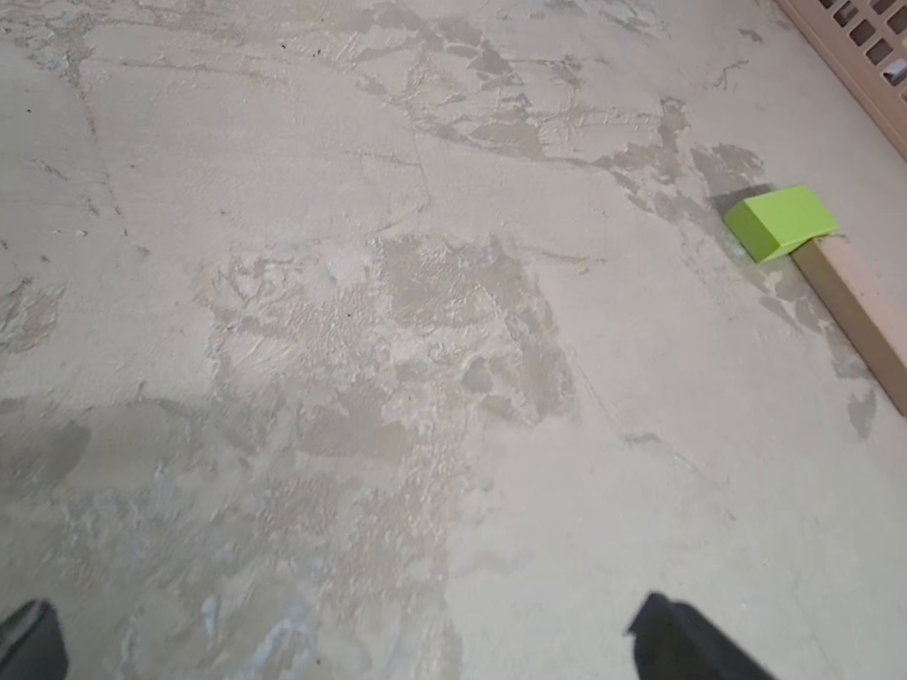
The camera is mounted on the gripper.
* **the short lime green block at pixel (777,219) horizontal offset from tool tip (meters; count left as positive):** -0.209
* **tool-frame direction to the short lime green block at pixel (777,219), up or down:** down
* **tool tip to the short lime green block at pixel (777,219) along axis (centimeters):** 23.1
